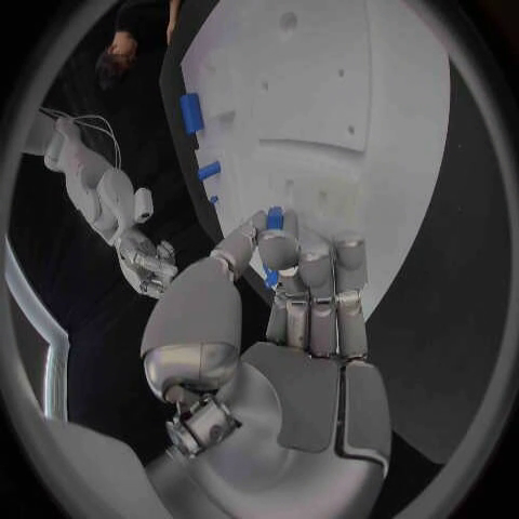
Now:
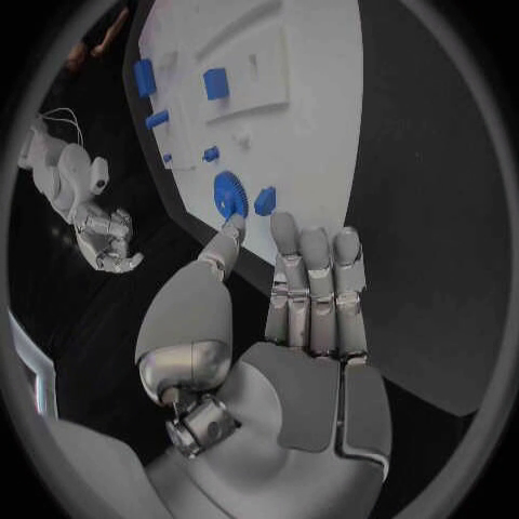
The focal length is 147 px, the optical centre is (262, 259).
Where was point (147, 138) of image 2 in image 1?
[185, 155]
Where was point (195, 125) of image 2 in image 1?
[249, 191]
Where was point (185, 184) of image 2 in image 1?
[227, 221]
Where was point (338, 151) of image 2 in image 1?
[374, 286]
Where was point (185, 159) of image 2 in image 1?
[232, 208]
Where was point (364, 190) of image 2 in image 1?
[385, 310]
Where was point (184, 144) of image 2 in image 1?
[234, 199]
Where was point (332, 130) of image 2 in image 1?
[374, 273]
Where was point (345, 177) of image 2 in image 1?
[373, 301]
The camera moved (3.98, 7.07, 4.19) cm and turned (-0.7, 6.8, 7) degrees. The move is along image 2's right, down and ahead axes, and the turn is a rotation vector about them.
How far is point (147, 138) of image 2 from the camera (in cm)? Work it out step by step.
Match in image 1: (185, 155)
Lens distortion: too large to triangulate
Estimated depth ≈ 33.5 cm
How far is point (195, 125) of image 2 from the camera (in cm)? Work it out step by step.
Match in image 1: (249, 191)
Lens distortion: too large to triangulate
Estimated depth ≈ 15.8 cm
